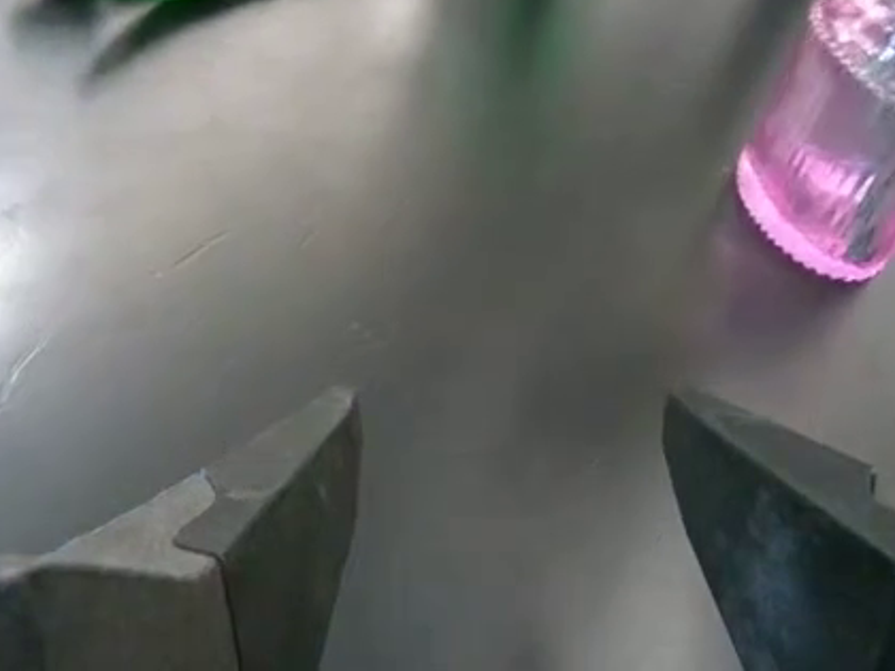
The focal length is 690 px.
fingers -> the pink ribbed vase located at [881, 118]: lateral, vertical, depth, in millimetres? Roughly is fine. -> Reaching the pink ribbed vase located at [881, 118] means the fingers travel 105 mm to the right, 37 mm up and 93 mm forward.
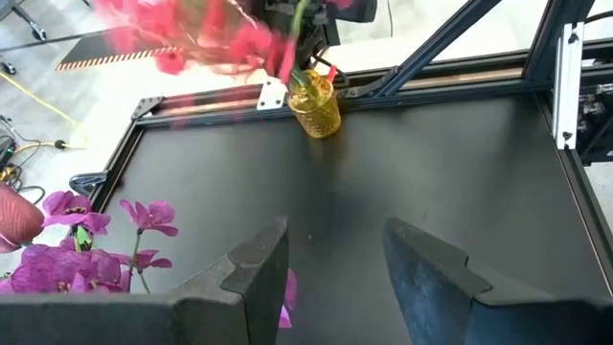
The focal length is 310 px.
fingers -> the yellow vase located at [311, 102]: lateral, vertical, depth, in millimetres? Roughly is fine. -> Reaching the yellow vase located at [311, 102] means the fingers travel 8 mm to the left, 0 mm up and 378 mm forward.
